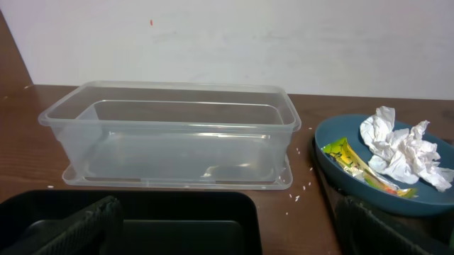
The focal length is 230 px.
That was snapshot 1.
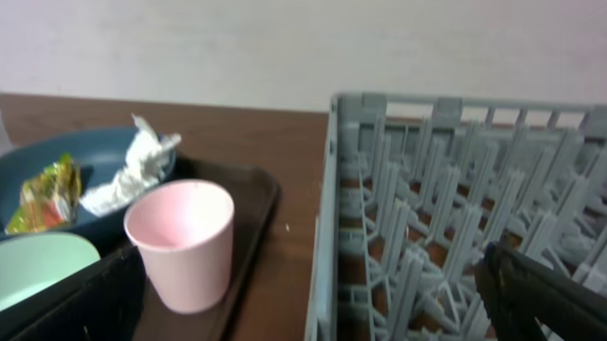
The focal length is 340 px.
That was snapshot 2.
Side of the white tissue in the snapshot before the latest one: right.
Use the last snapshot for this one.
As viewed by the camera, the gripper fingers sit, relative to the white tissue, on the right.
